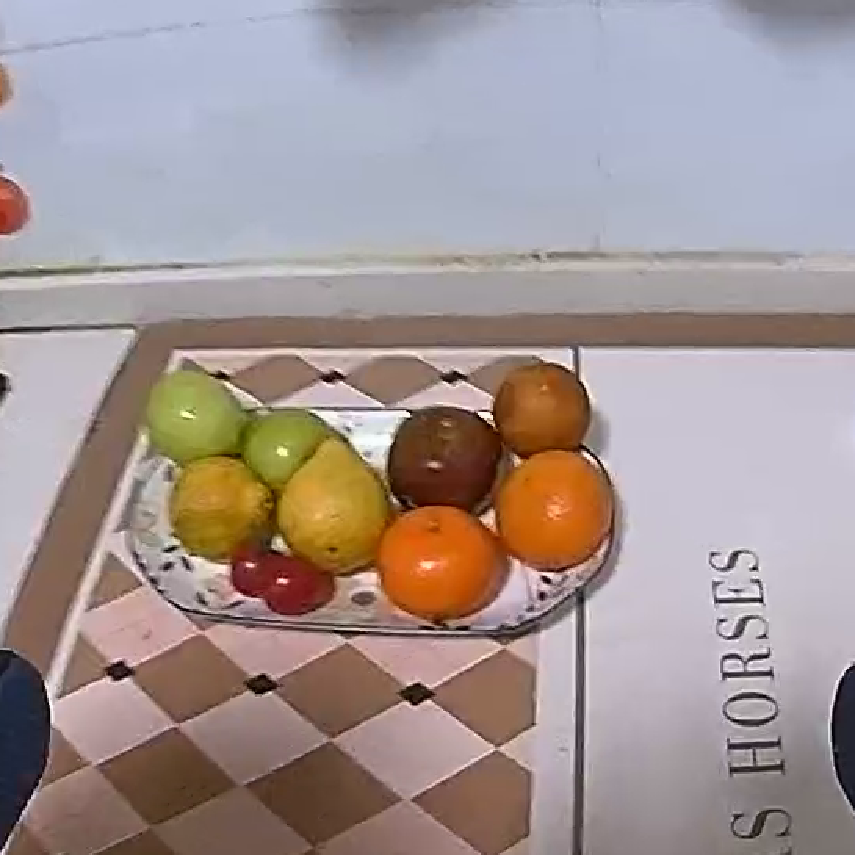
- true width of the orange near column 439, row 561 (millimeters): 63
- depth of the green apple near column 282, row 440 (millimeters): 547
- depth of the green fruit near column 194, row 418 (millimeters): 548
